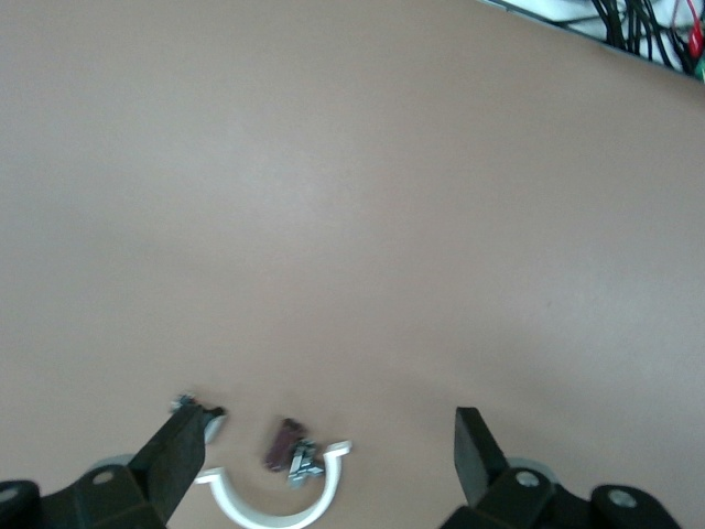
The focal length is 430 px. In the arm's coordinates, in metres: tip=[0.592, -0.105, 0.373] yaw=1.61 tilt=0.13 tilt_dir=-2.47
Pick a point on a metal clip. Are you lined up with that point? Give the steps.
Metal clip: pixel (304, 464)
Where the gripper would land: (371, 322)
Error right in the picture ≈ -0.086 m
Error up in the picture ≈ -0.177 m
Picture right, in the arm's axes = (cos(yaw), sin(yaw)) = (cos(1.61), sin(1.61)) = (-0.039, 0.999)
Picture up, in the arm's axes = (-sin(yaw), cos(yaw)) = (-0.999, -0.039)
Move = error right * picture right + error up * picture up = -0.086 * (-0.039, 0.999) + (-0.177) * (-0.999, -0.039) = (0.180, -0.079) m
Target = tip + move = (0.592, -0.105) + (0.180, -0.079) = (0.772, -0.184) m
Length of the move = sqrt(0.180^2 + (-0.079)^2) = 0.197 m
Lined up (within 0.02 m)? 0.197 >= 0.02, so no
